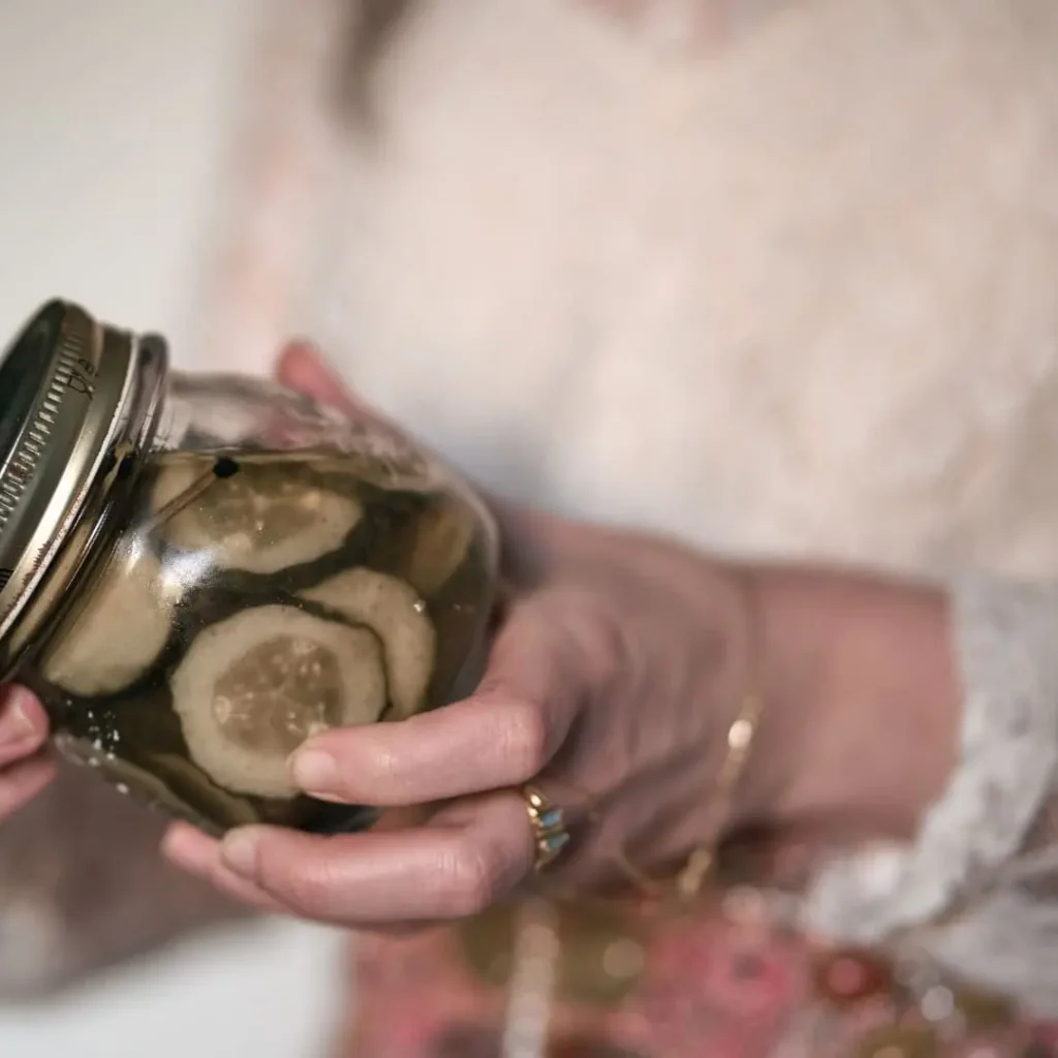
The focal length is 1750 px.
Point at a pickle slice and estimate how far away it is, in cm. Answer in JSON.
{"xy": [273, 692], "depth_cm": 31.2}
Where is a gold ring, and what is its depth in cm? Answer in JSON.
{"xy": [545, 828], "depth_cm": 33.9}
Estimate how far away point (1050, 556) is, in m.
0.474
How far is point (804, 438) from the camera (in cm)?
46.9
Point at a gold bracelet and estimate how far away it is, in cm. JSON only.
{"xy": [718, 800], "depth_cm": 42.3}
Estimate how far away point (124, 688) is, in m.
0.312
